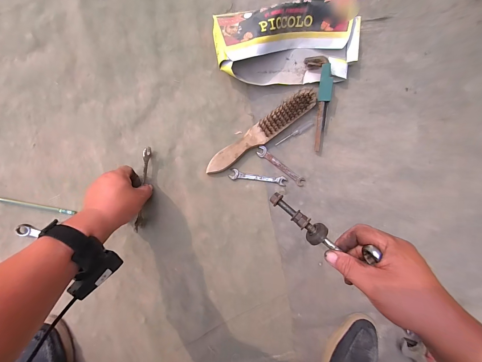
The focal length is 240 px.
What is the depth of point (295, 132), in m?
0.489
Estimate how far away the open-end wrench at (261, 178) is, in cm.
48.6
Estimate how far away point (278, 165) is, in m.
0.491
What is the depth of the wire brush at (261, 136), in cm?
47.1
